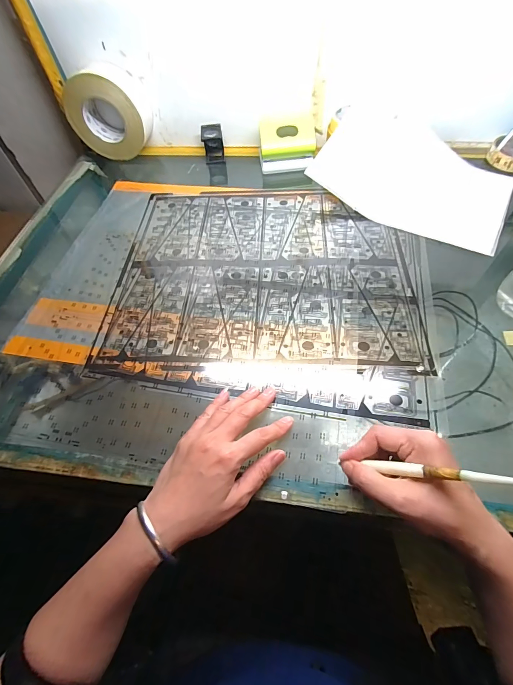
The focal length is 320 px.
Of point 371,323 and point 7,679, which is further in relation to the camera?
point 371,323

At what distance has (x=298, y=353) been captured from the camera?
378 mm

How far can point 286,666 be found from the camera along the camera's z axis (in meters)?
0.33

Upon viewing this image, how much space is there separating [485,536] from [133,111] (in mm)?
769

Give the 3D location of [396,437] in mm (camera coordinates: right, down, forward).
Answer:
(119, 81, 267)

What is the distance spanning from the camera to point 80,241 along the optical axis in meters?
0.51

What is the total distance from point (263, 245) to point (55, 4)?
1.738ft

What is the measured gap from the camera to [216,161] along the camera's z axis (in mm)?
653

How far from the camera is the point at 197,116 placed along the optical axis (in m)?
0.62

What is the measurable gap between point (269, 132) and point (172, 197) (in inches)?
8.31

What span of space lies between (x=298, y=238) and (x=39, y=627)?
0.51 meters

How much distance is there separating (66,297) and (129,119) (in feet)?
1.23

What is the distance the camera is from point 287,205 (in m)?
0.54

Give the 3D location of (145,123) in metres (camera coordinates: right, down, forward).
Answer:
(-0.225, -0.443, 0.637)

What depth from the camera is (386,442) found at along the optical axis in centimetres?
27.1

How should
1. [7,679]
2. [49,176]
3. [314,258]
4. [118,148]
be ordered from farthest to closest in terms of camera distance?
[49,176] → [118,148] → [314,258] → [7,679]

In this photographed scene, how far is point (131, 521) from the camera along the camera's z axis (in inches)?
10.61

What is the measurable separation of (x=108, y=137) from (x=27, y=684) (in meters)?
0.79

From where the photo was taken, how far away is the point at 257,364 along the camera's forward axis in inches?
14.71

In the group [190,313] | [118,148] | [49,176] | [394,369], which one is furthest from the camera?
[49,176]

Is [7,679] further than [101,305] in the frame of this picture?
No

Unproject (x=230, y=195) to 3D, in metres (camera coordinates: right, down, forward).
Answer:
(-0.047, -0.264, 0.566)

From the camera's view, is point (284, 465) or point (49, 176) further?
point (49, 176)
